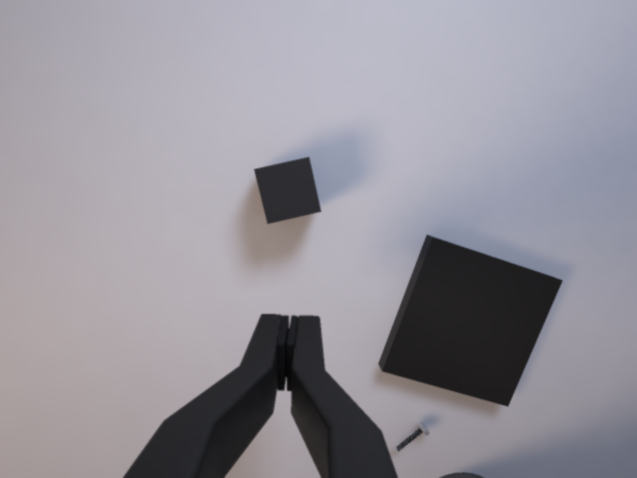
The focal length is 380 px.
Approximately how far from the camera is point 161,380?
192 mm

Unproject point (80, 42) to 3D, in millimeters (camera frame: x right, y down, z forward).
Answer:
(-103, -85, 164)

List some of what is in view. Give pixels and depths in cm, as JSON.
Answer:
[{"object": "tile", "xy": [468, 322], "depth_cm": 19.1}, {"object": "block", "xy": [288, 190], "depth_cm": 15.8}, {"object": "bolt", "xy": [413, 436], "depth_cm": 20.4}]

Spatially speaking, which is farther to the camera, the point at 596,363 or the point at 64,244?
the point at 596,363

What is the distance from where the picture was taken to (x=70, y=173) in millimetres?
173

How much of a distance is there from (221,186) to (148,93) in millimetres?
51

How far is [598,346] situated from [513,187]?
0.337ft

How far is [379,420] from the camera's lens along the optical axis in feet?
0.674

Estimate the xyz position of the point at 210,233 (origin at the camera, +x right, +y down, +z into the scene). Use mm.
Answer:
(-52, -3, 182)

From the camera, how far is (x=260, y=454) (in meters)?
0.203

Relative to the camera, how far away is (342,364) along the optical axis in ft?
0.651

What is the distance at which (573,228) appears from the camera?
0.643 feet

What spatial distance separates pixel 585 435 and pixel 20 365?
303 millimetres

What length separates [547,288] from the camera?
0.628 ft

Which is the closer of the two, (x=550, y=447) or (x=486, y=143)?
(x=486, y=143)

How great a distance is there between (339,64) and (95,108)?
11.1 cm

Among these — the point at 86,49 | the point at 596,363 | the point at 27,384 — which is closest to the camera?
the point at 86,49

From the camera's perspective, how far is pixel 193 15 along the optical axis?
0.166 m
